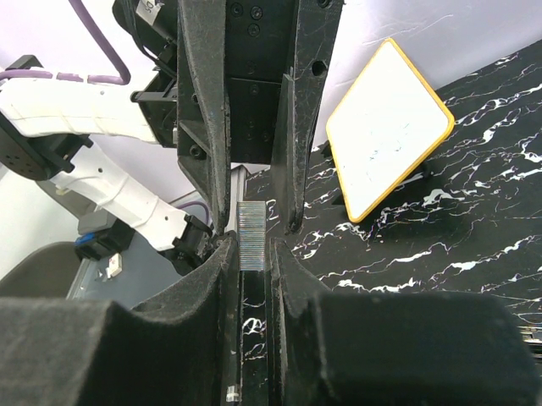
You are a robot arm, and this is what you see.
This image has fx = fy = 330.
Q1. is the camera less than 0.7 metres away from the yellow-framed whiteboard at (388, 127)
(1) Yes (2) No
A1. 1

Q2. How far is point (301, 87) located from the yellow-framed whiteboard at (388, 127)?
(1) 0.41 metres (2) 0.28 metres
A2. 1

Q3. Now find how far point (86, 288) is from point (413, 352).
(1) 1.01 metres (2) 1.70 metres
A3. 1

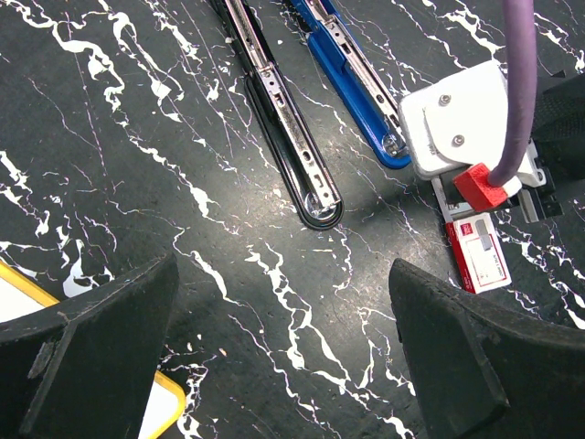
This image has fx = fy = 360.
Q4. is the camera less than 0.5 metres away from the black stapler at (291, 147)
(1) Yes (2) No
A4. 1

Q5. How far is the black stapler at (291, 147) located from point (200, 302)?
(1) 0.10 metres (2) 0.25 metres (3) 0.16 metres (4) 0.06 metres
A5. 3

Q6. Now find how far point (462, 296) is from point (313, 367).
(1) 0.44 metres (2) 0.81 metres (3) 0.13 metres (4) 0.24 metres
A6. 4

